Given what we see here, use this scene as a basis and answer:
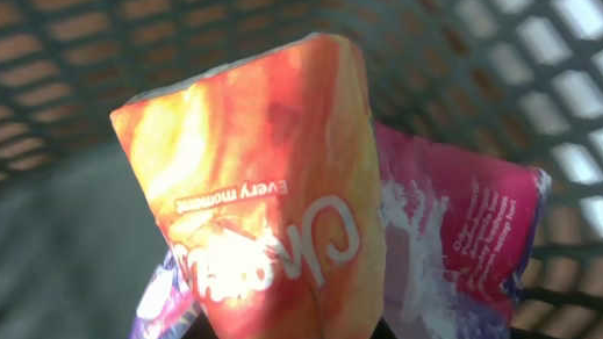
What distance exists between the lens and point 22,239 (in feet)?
0.92

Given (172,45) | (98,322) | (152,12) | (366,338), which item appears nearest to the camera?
(366,338)

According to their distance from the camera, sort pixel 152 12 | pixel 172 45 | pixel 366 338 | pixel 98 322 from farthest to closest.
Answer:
1. pixel 98 322
2. pixel 172 45
3. pixel 152 12
4. pixel 366 338

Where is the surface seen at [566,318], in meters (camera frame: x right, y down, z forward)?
(0.138, 0.078, 0.202)

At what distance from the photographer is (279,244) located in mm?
65

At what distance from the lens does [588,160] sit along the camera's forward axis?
0.22 m

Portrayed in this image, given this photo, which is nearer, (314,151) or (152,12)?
(314,151)

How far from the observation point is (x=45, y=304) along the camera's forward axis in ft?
0.90

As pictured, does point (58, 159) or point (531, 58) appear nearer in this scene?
point (531, 58)

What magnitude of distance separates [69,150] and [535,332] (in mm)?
334

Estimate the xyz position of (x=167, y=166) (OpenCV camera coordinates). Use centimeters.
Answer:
(-2.6, -0.1, 7.2)

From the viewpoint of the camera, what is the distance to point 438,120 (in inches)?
11.58

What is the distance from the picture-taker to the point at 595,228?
0.22 meters

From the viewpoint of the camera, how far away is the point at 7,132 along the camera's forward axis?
23.5cm

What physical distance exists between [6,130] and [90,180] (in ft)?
0.26

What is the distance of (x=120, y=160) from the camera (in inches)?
12.21

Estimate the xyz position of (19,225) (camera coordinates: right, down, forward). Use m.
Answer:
(-0.218, 0.044, 0.280)

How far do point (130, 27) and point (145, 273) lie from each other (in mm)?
188

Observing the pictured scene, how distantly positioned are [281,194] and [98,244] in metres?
0.28

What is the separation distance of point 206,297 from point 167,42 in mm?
218

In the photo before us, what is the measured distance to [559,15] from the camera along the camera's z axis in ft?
0.68

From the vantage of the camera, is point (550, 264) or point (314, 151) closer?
point (314, 151)
